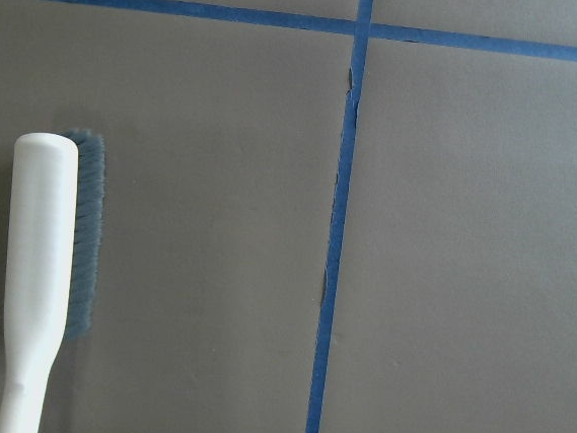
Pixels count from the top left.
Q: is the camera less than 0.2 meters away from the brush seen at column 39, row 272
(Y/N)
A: N
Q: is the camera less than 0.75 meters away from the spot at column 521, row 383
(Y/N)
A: Y
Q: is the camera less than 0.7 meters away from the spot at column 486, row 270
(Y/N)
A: Y
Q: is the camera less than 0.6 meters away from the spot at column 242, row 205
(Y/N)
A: Y
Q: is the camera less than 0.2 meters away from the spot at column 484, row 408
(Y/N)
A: N
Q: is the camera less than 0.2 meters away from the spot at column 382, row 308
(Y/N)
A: N
